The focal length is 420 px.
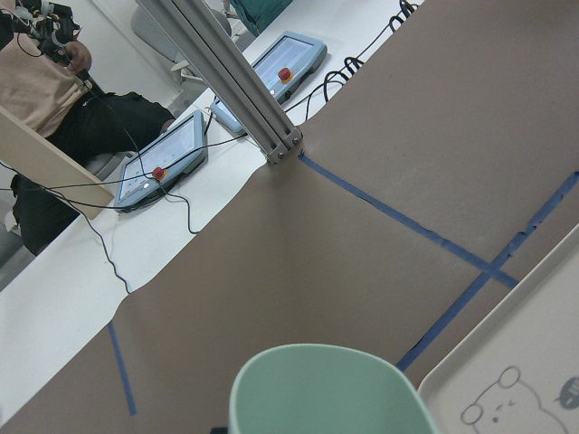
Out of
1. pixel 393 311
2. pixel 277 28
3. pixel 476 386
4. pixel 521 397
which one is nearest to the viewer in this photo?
pixel 521 397

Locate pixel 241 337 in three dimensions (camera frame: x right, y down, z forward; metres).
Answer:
(-0.060, 0.144, 0.513)

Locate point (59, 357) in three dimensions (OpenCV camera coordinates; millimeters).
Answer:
(-488, 293, 888)

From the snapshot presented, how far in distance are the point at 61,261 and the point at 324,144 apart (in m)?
0.88

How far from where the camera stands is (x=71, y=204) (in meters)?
1.15

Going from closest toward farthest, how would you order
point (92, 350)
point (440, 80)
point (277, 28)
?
point (440, 80) → point (92, 350) → point (277, 28)

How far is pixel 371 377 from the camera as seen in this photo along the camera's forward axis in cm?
17.3

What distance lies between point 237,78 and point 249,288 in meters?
0.29

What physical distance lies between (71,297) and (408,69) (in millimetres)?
903

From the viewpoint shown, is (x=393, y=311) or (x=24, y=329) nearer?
(x=393, y=311)

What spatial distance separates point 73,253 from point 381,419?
3.805 ft

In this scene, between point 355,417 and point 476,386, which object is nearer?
point 355,417

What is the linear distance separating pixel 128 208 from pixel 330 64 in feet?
2.05

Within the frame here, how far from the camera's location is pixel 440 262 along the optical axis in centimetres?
43.0

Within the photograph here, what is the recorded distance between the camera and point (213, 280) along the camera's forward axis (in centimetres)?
60.1

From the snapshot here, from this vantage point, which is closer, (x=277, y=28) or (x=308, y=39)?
(x=308, y=39)

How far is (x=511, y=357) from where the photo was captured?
13.48 inches

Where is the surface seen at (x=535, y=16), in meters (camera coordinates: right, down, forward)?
(0.330, -0.273, 0.563)

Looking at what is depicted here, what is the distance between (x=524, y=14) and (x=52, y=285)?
117.1 cm

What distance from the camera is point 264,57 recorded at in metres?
1.13

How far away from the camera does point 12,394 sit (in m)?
0.90

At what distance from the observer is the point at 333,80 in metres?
0.82

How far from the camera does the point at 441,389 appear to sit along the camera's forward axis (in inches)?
14.08
